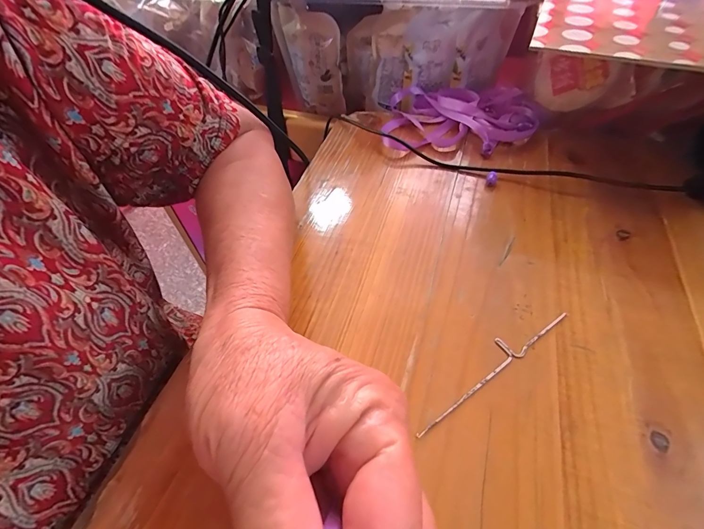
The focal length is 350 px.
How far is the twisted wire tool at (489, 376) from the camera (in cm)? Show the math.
Edge pixels: (415, 434), (566, 316)
True size parallel to the image plane ≈ 11.3 cm
Apparent size = √((566 - 415)² + (434 - 316)²) = 192 px
Depth = focal length × true size / apparent size = 350 × 11.3 / 192 = 20.6 cm
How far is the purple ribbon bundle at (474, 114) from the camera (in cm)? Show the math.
Edge pixels: (385, 123), (539, 125)
True size parallel to the image plane ≈ 16.4 cm
Apparent size = √((539 - 385)² + (125 - 123)²) = 154 px
Depth = focal length × true size / apparent size = 350 × 16.4 / 154 = 37.3 cm
